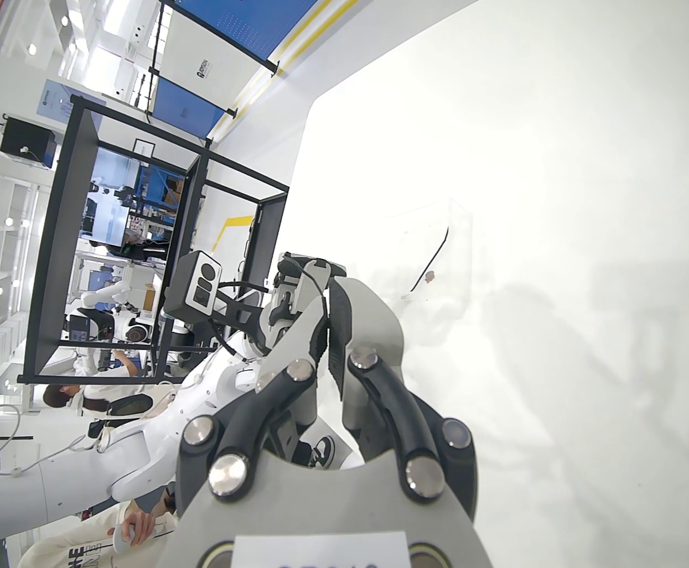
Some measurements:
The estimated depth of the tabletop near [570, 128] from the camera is 22 cm.
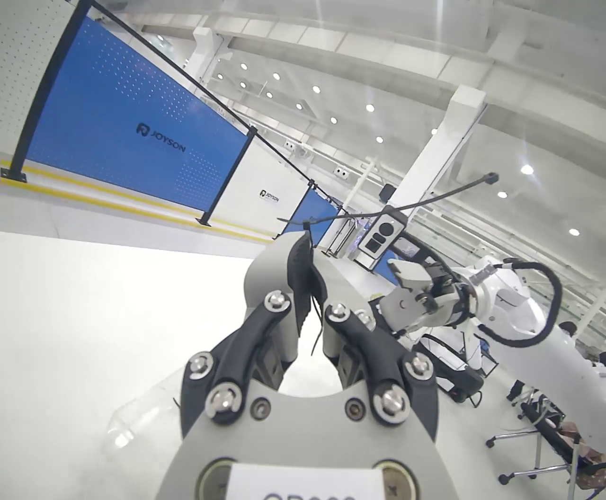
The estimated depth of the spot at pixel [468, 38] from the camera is 314 cm.
